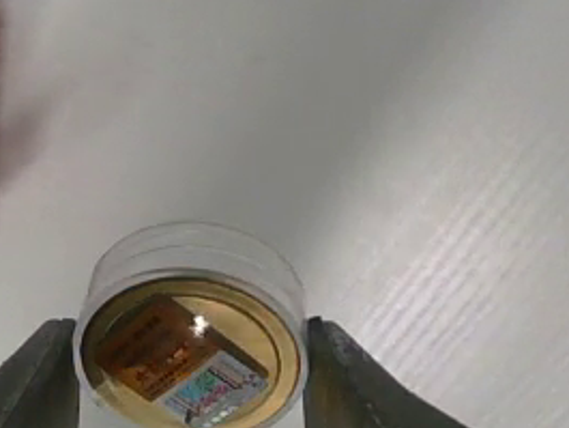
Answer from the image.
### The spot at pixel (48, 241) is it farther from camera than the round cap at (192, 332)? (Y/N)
Y

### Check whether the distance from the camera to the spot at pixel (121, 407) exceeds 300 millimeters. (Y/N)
N

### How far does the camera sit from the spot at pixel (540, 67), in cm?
30 centimeters

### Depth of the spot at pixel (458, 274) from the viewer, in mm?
319 millimeters

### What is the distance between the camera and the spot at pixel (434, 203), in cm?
31 centimeters

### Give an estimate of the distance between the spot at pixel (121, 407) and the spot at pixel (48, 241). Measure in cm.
21 centimeters

